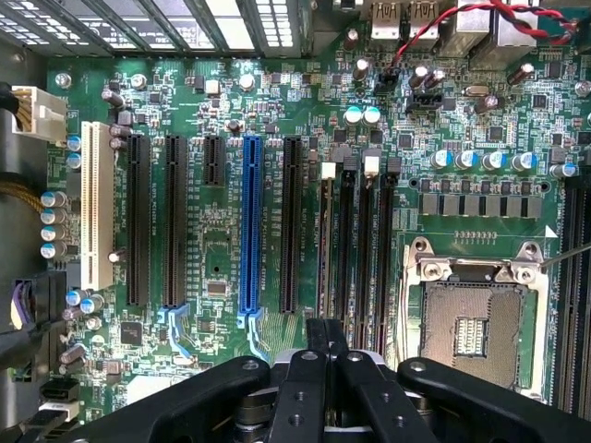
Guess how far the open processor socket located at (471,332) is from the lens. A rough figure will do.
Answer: 19 cm.
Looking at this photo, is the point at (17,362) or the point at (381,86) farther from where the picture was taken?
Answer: The point at (381,86).
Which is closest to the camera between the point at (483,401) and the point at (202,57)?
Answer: The point at (483,401).
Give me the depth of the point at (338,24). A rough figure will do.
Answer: 18 cm.
